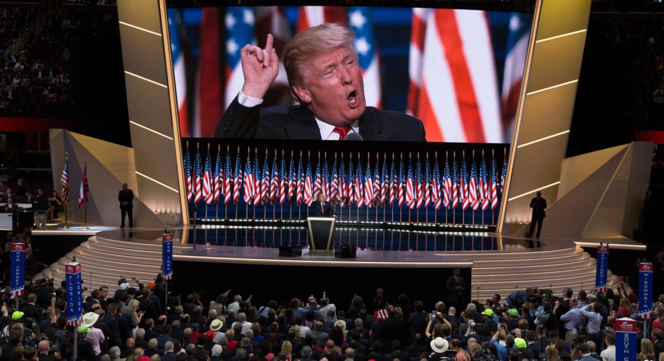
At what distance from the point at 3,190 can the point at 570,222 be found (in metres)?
19.9

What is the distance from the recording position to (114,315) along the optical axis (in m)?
12.7

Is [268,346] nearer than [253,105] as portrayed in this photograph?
Yes

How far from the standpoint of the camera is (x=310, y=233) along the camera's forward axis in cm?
2011

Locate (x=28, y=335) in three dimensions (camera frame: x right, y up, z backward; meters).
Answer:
(-4.19, -2.13, -11.42)

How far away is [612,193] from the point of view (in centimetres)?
2592

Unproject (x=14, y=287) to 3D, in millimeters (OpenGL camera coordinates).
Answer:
(-5548, -1866, -14461)

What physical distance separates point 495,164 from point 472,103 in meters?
2.30

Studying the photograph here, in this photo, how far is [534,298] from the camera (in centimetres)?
1521

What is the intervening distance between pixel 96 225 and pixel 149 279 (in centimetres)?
714

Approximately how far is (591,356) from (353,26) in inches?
756

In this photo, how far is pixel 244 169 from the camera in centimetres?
2867

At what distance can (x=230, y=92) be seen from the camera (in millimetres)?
28344

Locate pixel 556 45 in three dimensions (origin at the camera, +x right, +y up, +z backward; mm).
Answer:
(7270, 4366, -26812)

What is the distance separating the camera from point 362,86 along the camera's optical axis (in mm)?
28109

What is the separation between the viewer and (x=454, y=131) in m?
28.1

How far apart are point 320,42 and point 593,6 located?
1237 centimetres

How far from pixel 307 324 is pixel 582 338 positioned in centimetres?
439

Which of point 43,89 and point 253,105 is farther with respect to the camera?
point 43,89

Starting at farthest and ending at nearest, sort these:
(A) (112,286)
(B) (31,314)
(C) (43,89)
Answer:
1. (C) (43,89)
2. (A) (112,286)
3. (B) (31,314)

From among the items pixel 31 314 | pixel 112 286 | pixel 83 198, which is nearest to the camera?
pixel 31 314

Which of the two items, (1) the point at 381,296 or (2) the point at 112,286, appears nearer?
(1) the point at 381,296

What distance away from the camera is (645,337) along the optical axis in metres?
12.0
